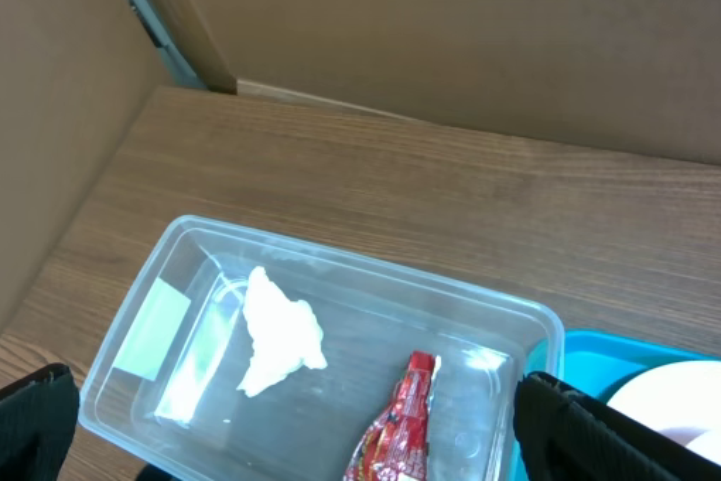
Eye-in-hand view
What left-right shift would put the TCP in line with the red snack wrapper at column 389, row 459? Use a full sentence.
For the fingers to line up with the red snack wrapper at column 389, row 459, the hand should shift 2.7in right.
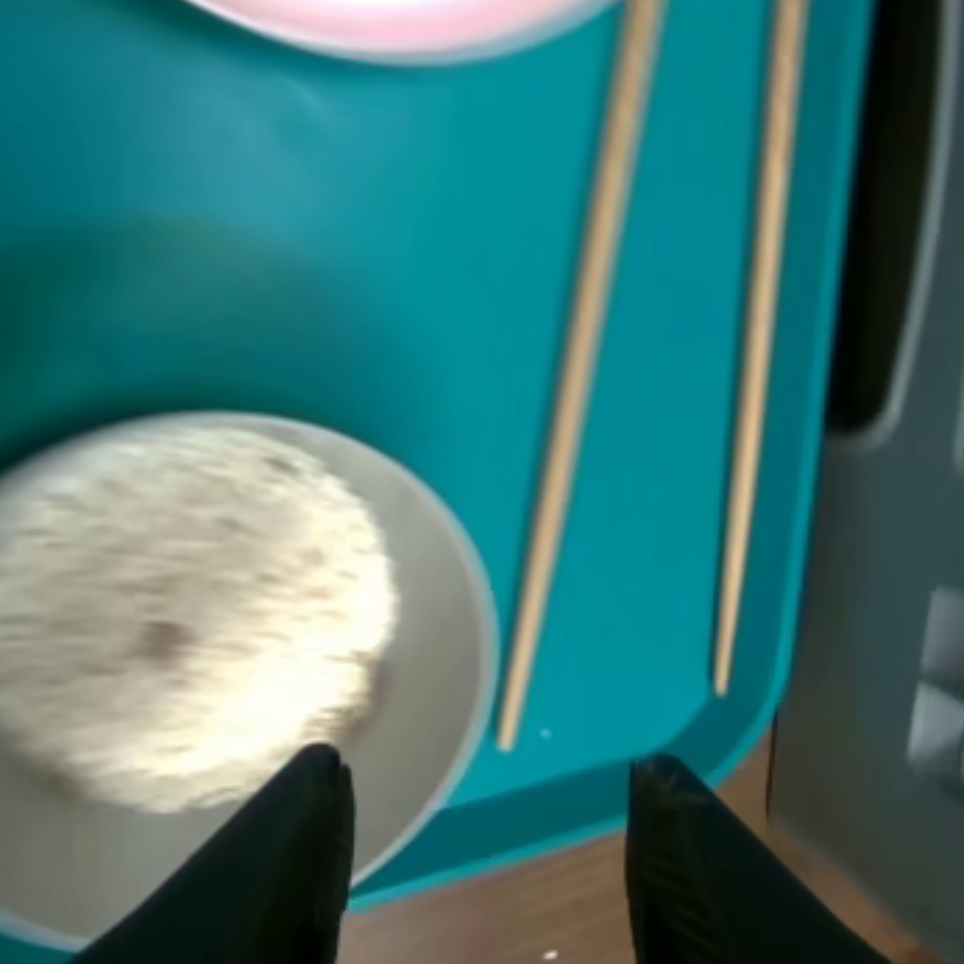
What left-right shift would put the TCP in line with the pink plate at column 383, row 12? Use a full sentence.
For the fingers to line up with the pink plate at column 383, row 12, the hand should shift 0.9in left.
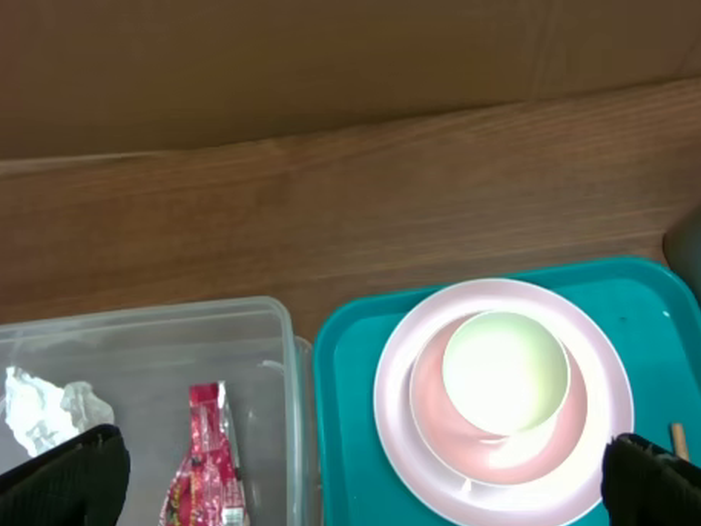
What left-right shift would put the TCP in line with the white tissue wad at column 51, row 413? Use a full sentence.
For the fingers to line up with the white tissue wad at column 51, row 413, the hand should shift 9.1in left.
